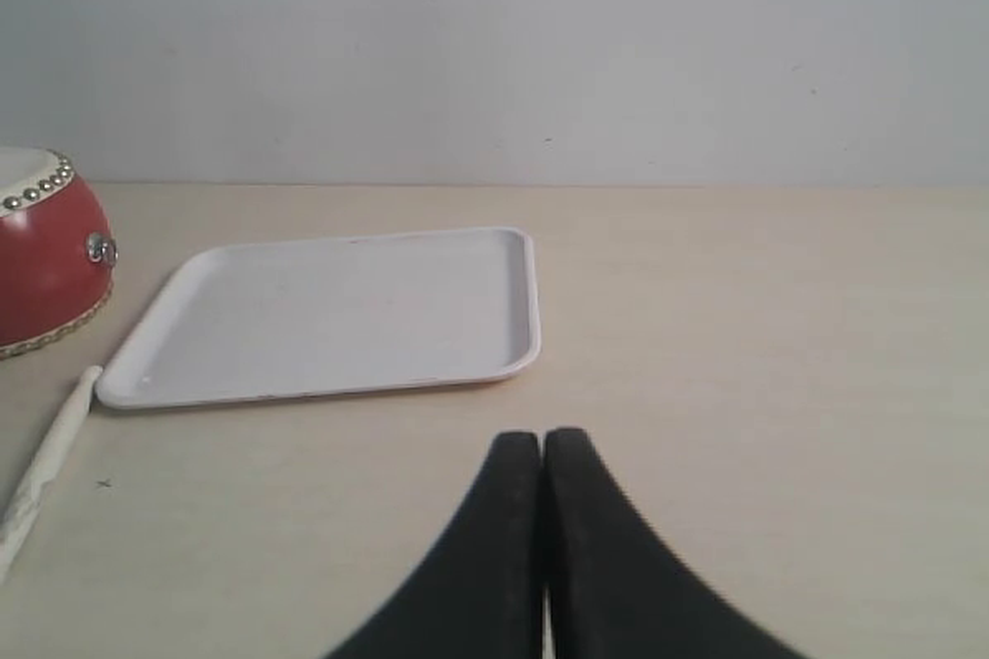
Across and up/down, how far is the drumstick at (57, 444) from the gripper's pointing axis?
Left 0.251 meters, down 0.173 meters
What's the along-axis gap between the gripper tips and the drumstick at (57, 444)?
About 0.284 meters
